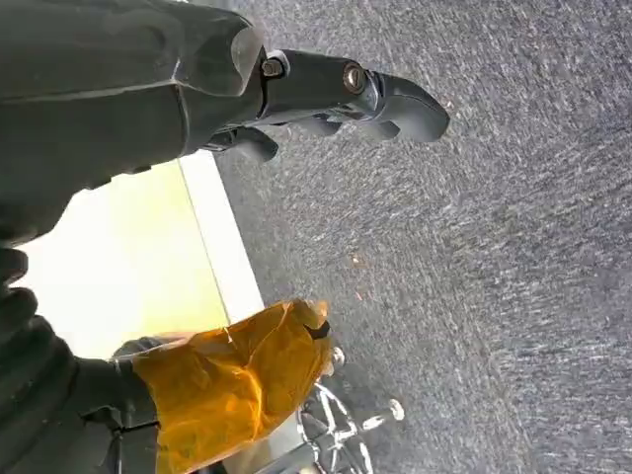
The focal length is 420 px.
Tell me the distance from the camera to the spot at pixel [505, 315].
0.615 metres or so.

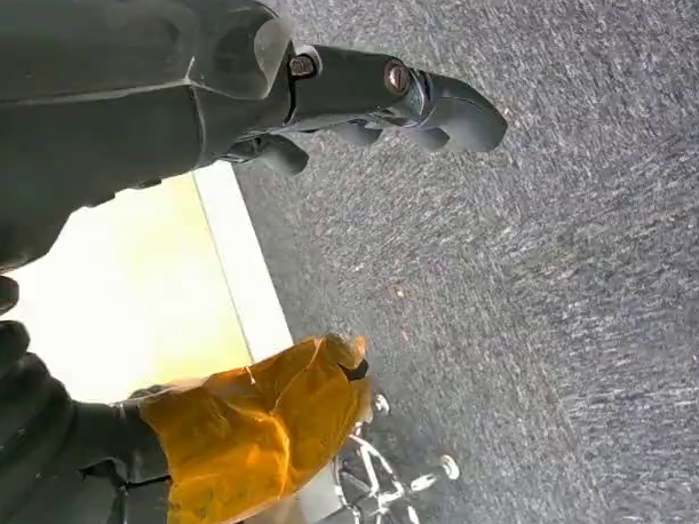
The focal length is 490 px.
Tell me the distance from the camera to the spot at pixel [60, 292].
1.056 metres or so.

